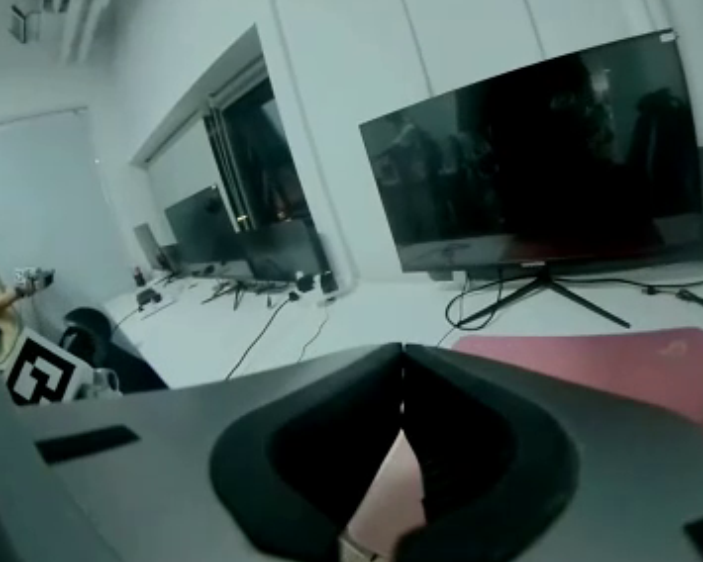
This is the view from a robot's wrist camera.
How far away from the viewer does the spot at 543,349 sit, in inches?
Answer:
18.4
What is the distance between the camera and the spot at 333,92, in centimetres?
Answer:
83.2
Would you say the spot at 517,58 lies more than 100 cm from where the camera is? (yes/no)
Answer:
No
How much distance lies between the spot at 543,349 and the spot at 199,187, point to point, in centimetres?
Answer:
214.3
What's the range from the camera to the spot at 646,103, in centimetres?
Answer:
25.6
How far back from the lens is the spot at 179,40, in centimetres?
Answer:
121.1
